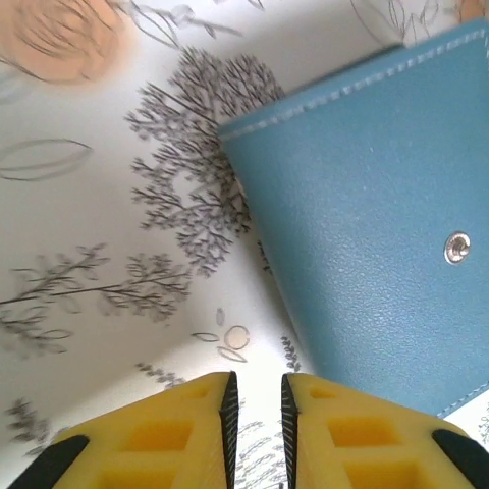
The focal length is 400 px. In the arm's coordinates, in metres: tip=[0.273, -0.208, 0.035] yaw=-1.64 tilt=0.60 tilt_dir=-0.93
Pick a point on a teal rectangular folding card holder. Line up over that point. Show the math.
Teal rectangular folding card holder: at (379, 175)
Spot straight below the gripper: (224, 361)
Error right in the picture ~ 0.029 m
Error up in the picture ~ 0.050 m
Picture right, in the arm's axes = (cos(yaw), sin(yaw)) = (cos(-1.64), sin(-1.64)) = (-0.069, -0.998)
Picture up, in the arm's axes = (-sin(yaw), cos(yaw)) = (0.998, -0.069)
Move = error right * picture right + error up * picture up = 0.029 * (-0.069, -0.998) + 0.050 * (0.998, -0.069) = (0.048, -0.032) m
Target = tip + move = (0.273, -0.208) + (0.048, -0.032) = (0.321, -0.240) m
Distance to move = sqrt(0.048**2 + (-0.032)**2) = 0.058 m
Lined up already (within 0.02 m)? 0.058 >= 0.02, so no
